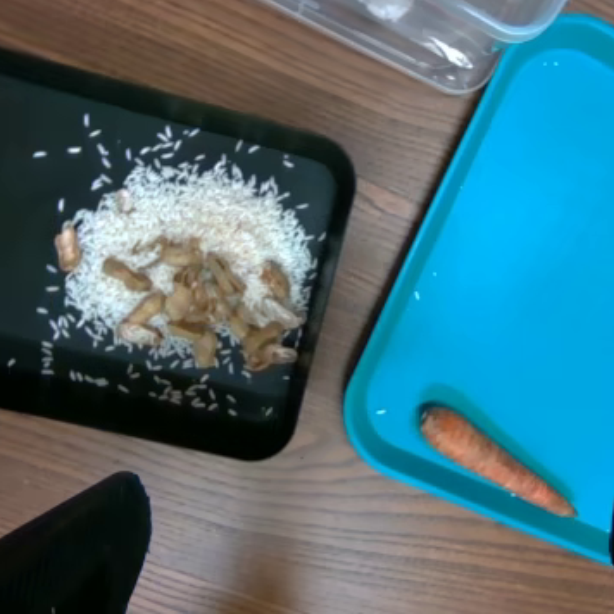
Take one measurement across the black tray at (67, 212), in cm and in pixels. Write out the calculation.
Actual span ≈ 20.2 cm
Edges: (20, 410), (100, 76)
Apparent span = √((100 − 20)² + (410 − 76)²) = 343 px
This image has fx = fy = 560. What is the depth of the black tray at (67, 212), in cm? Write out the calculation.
Distance = focal length × actual span ÷ apparent span = 560 × 20.2 ÷ 343 = 33.0 cm
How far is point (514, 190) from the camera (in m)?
0.349
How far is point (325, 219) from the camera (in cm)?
33.9
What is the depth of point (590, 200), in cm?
35.4
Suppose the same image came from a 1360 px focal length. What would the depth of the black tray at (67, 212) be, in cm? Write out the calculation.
Distance = focal length × actual span ÷ apparent span = 1360 × 20.2 ÷ 343 = 80.1 cm
